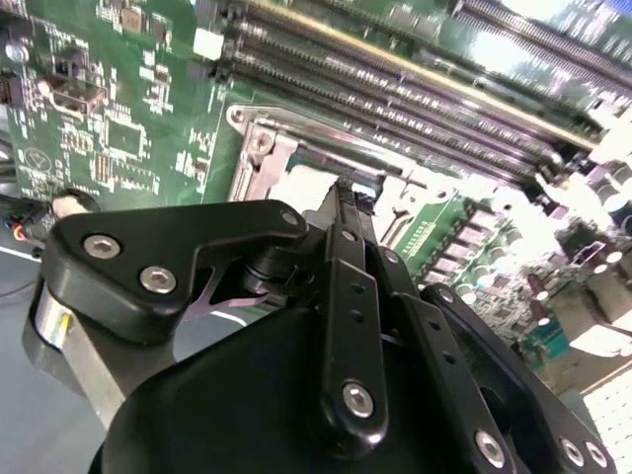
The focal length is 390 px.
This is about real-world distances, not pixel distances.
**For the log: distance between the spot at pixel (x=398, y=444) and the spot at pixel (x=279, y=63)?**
roughly 0.127m

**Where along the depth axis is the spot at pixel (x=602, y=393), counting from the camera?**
The depth is 0.194m.

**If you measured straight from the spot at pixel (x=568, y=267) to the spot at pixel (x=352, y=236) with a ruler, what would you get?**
About 0.139m apart.

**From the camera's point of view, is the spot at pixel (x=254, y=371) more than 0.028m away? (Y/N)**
Y

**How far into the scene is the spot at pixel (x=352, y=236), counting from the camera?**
Its depth is about 0.124m.

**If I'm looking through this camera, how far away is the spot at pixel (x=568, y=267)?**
It's roughly 0.197m from the lens.

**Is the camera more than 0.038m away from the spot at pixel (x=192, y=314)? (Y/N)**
Y

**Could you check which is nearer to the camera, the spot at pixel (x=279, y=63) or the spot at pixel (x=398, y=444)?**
Going with the spot at pixel (x=398, y=444).

